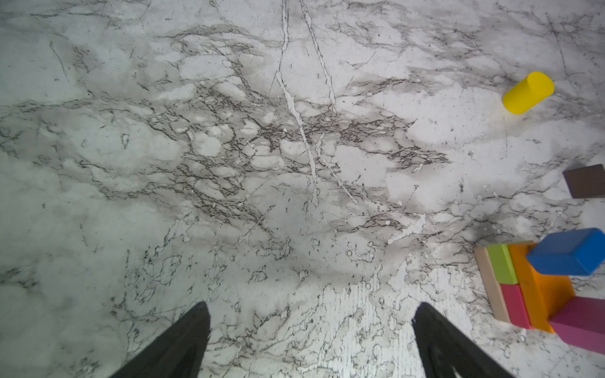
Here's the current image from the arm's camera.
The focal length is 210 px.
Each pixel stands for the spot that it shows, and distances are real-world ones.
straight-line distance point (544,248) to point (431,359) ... 145 millimeters
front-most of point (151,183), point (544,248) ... Point (544,248)
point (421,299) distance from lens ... 189 millimeters
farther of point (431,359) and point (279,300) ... Point (279,300)
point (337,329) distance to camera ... 178 millimeters
